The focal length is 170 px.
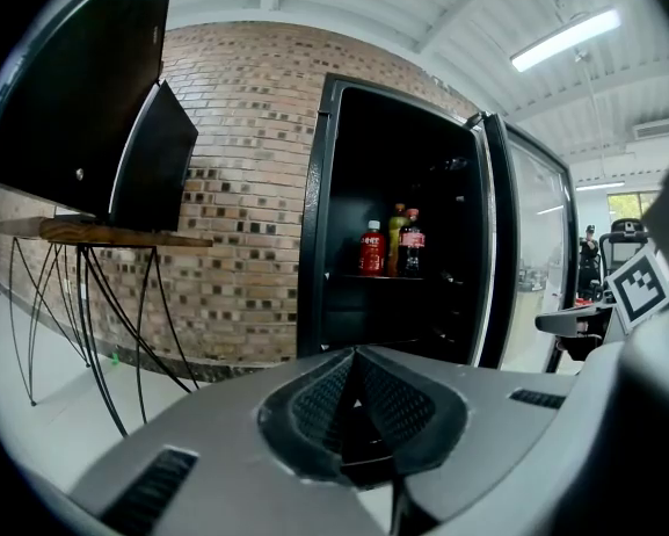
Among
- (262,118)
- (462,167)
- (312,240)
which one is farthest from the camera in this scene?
(262,118)

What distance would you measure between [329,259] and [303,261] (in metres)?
0.304

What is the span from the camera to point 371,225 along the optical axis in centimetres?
45.0

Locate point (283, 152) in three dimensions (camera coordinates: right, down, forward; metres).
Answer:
(-0.268, -0.579, 0.772)

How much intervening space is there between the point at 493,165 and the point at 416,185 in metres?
0.214

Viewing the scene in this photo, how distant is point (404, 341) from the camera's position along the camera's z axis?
369 millimetres

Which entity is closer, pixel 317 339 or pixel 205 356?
pixel 317 339

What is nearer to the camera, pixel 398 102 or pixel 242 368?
pixel 398 102

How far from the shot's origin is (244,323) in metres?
0.816

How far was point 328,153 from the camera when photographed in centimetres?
23.1

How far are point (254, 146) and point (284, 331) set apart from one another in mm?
948

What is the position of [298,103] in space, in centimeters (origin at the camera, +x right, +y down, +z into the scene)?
(-22.3, -91.9, 75.2)

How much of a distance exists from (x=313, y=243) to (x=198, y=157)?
93.6cm

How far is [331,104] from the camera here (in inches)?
8.76

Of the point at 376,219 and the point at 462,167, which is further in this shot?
the point at 376,219

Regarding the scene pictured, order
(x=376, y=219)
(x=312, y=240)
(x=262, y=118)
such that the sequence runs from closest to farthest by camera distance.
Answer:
(x=312, y=240) < (x=376, y=219) < (x=262, y=118)

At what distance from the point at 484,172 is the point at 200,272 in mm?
1100

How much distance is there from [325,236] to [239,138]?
0.900 metres

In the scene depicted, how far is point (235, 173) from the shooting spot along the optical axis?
2.393 feet

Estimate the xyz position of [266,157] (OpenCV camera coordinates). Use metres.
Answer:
(-0.350, -0.545, 0.755)

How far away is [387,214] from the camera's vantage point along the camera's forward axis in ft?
1.807

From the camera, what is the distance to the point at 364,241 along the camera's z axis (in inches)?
17.43

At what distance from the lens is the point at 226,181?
72.4cm
